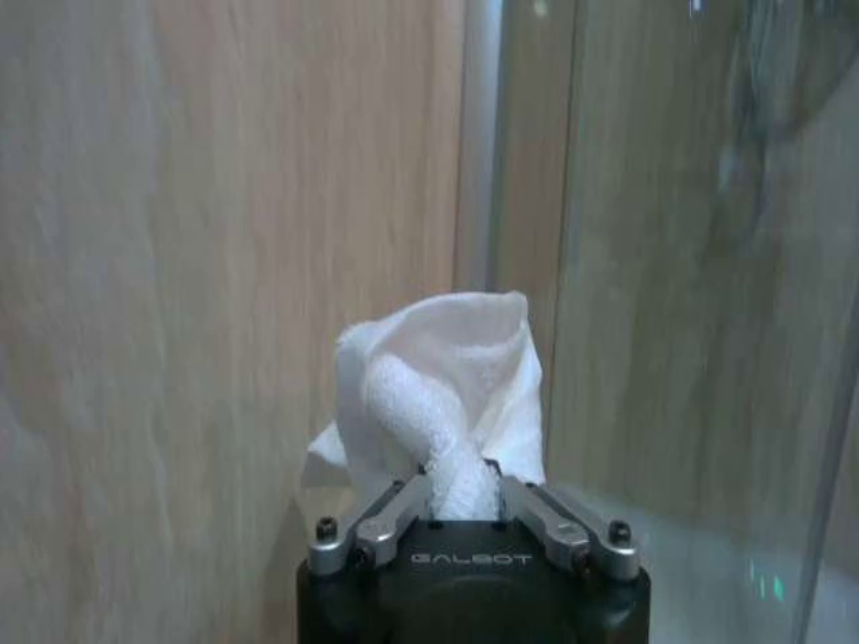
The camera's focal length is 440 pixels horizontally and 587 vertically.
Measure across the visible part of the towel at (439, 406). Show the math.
Physical size ≈ 10.1 cm
Opposite edges: (336, 409), (541, 404)
Apparent size = √((541 − 336)² + (409 − 404)²) = 205 px
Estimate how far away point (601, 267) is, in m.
0.486
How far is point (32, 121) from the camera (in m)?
0.168
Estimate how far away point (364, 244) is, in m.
0.353
